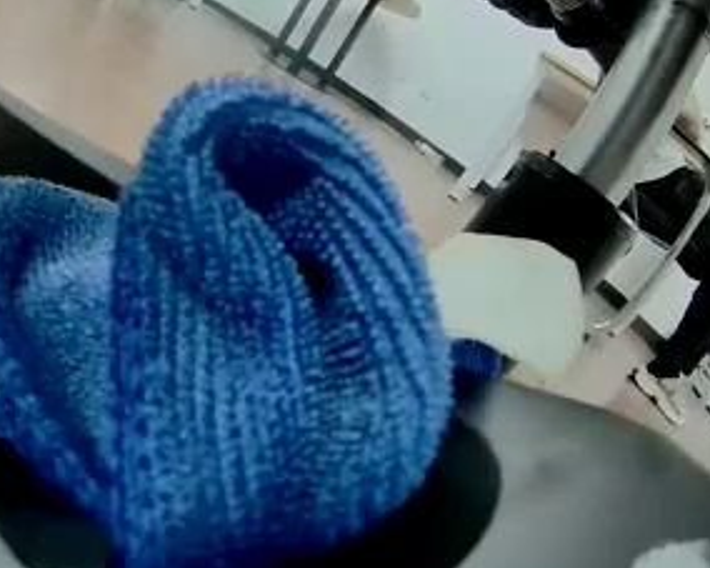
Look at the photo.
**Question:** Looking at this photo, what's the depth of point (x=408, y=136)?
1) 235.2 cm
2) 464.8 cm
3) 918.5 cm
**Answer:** 1) 235.2 cm

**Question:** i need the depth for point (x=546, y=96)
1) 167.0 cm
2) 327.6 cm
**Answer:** 1) 167.0 cm

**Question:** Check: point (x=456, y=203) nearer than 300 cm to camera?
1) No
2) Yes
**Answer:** 2) Yes

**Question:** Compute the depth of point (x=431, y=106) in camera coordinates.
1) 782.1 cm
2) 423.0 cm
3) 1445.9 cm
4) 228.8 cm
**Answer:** 4) 228.8 cm

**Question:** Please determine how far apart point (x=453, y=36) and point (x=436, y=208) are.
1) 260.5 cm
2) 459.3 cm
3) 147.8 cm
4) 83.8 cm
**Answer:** 3) 147.8 cm

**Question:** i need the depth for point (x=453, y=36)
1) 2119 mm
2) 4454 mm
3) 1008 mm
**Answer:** 1) 2119 mm

